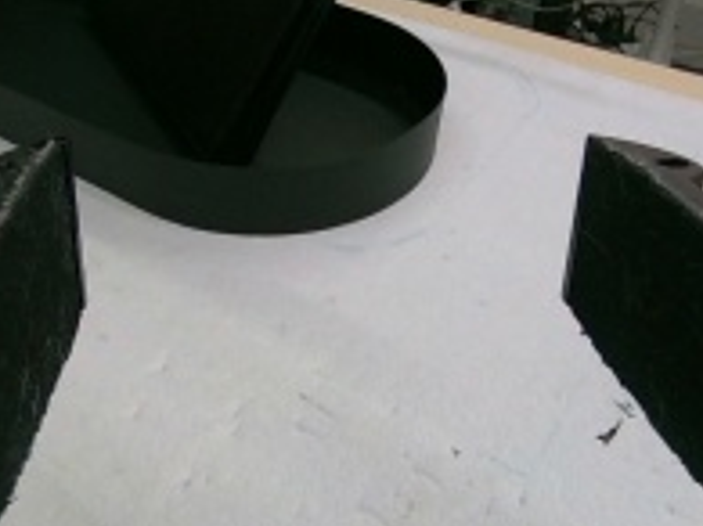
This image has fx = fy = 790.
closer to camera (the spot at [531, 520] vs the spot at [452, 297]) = spot at [531, 520]
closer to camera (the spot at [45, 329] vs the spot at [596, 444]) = spot at [45, 329]
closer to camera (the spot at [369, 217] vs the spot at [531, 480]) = spot at [531, 480]
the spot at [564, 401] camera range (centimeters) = 23.9
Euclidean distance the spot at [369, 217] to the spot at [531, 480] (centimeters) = 12.0
